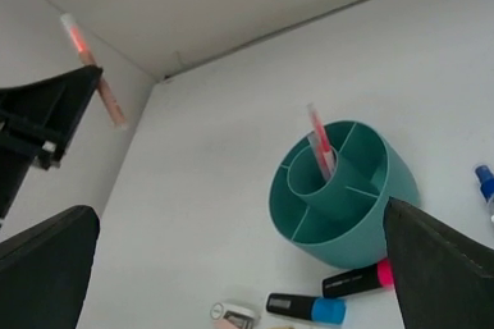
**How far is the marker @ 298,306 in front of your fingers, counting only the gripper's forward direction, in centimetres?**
14.7 cm

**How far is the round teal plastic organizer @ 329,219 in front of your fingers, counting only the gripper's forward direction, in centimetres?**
20.8 cm

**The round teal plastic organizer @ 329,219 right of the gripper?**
Yep

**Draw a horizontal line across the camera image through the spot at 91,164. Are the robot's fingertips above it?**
Nope

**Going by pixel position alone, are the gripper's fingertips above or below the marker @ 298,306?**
Above

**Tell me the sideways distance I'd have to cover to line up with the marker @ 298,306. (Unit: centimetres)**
Right by 5.3 cm

